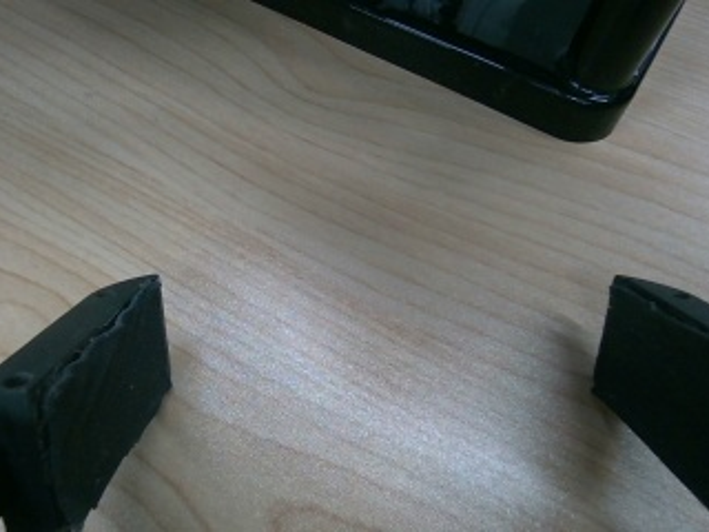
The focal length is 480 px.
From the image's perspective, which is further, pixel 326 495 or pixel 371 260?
pixel 371 260

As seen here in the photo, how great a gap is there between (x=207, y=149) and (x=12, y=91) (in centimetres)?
6.4

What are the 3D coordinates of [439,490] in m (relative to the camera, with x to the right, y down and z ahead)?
(0.016, 0.042, 0.090)

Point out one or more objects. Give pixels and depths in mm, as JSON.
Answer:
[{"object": "bare pale wooden table", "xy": [348, 222], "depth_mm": 117}]

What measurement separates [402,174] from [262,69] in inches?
2.16

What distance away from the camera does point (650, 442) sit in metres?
0.08

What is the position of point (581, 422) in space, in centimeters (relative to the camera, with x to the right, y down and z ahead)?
(4.5, 3.1, 9.6)

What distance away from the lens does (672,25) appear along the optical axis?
0.15 meters

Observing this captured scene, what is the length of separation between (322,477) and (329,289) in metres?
0.04

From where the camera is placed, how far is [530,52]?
12.3 centimetres

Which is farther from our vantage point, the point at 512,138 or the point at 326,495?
the point at 512,138

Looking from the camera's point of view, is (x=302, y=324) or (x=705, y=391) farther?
(x=302, y=324)

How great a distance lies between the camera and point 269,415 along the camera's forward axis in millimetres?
96

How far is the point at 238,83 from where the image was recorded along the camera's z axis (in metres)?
0.14

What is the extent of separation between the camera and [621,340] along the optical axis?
0.266 feet

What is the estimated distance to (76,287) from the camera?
0.11 m

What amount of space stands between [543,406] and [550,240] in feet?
0.13

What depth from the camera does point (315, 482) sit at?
91 millimetres
